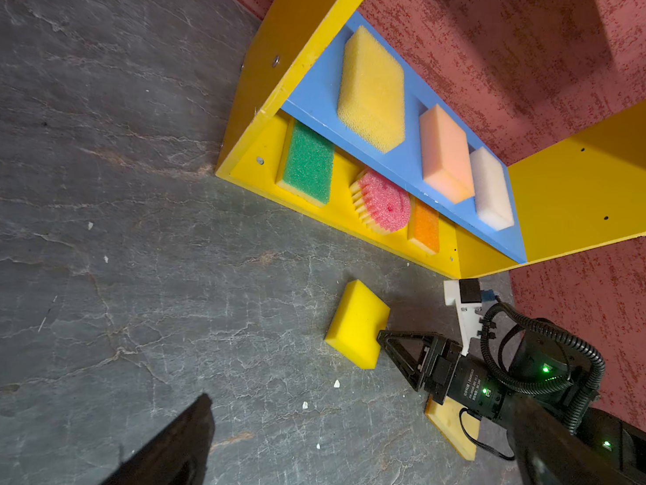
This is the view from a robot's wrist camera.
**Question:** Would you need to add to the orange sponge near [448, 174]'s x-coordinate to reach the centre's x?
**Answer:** No

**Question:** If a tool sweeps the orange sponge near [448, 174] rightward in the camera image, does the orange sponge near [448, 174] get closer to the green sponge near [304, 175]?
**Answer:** No

